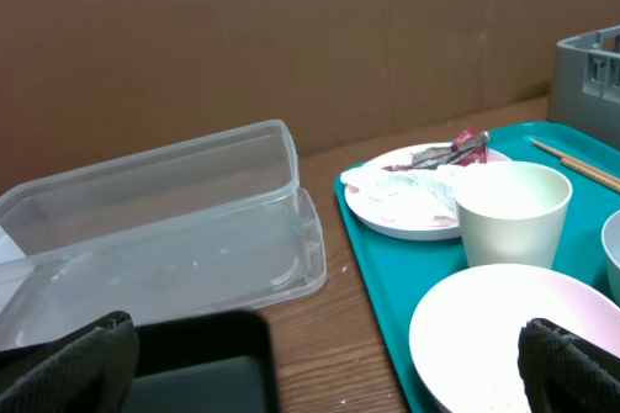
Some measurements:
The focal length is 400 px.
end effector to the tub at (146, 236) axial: 19.3 centimetres.
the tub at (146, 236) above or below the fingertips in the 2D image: Above.
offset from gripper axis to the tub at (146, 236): 14.3 centimetres left, 9.5 centimetres down.
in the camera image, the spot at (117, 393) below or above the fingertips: Below.
